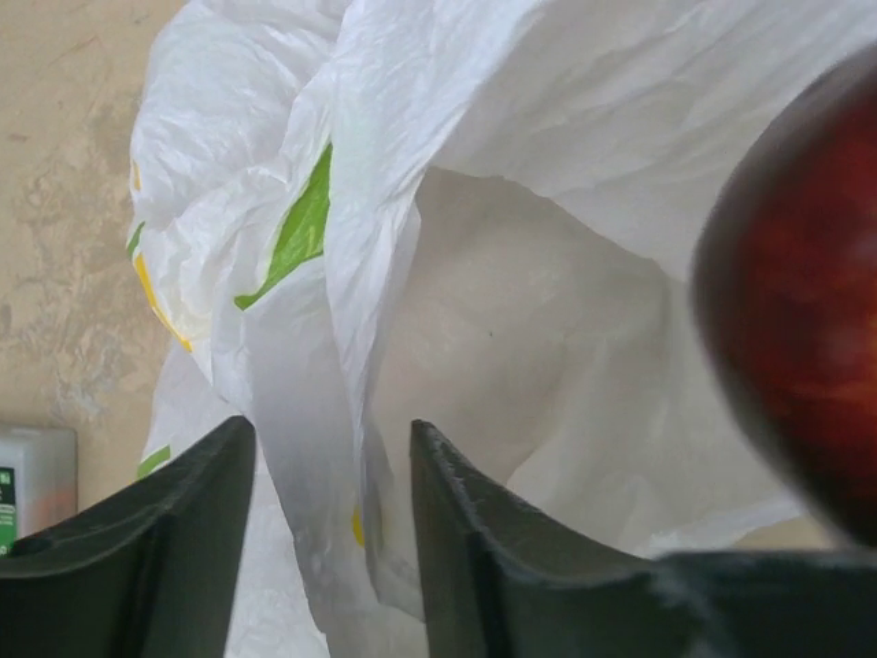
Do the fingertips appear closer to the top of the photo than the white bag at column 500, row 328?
no
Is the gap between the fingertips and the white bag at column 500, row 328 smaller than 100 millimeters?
no
